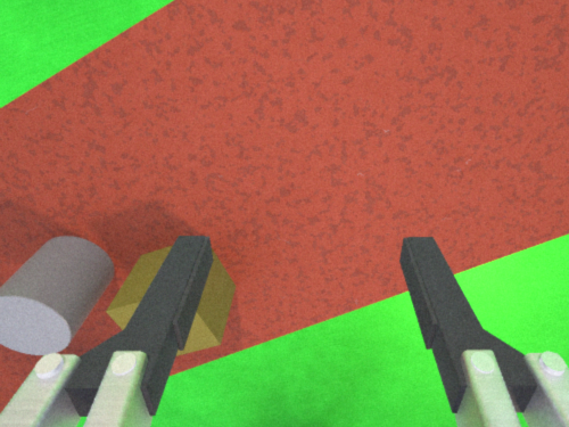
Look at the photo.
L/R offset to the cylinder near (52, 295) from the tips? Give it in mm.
Left by 144 millimetres.

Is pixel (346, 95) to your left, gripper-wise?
No.

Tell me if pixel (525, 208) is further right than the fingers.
Yes.

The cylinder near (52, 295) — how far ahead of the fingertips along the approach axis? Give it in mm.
58 millimetres.

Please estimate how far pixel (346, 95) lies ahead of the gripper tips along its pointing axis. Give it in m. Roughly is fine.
0.10 metres.

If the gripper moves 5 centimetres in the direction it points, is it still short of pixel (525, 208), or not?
Yes.

